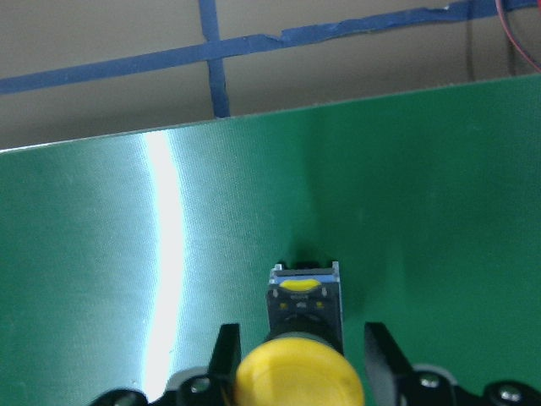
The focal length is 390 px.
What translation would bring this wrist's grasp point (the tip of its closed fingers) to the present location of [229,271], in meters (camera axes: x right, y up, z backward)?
(-0.032, 0.025, -0.028)

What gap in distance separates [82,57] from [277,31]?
0.407 ft

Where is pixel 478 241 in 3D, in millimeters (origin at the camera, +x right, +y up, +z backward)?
(88, -16, -167)

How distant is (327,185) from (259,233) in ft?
0.125

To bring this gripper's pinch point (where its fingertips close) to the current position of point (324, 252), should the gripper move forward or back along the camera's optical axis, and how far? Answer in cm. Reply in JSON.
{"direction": "forward", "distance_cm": 1.9}

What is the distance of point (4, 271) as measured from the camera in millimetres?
211

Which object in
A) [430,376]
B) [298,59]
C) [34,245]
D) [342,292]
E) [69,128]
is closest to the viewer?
[430,376]

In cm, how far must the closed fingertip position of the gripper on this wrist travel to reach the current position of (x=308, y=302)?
1.7

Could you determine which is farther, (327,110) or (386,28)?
(386,28)

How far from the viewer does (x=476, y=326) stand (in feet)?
0.575

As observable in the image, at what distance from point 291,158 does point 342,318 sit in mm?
79

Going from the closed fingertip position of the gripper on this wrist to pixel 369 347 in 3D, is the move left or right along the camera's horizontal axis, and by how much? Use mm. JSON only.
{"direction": "right", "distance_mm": 25}

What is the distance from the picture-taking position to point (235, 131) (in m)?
0.172

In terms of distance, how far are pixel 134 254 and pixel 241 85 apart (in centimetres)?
11.4

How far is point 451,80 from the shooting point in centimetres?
21.5

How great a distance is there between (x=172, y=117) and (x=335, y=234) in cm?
13.1

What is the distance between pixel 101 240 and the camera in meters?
0.197

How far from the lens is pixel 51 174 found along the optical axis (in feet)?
0.632

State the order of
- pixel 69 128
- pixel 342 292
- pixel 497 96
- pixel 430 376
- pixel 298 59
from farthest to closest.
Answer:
pixel 69 128 → pixel 298 59 → pixel 342 292 → pixel 497 96 → pixel 430 376

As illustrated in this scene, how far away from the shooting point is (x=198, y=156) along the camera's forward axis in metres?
0.178

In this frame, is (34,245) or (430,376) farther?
(34,245)

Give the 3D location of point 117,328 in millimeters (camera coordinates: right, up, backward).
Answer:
(-81, -66, -206)

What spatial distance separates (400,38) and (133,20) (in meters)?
0.155

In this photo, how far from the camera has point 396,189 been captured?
16.7 cm

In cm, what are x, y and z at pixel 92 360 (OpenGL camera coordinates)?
(-9.8, -8.6, -21.3)

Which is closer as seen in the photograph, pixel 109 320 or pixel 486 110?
pixel 486 110

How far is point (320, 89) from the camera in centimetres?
22.7
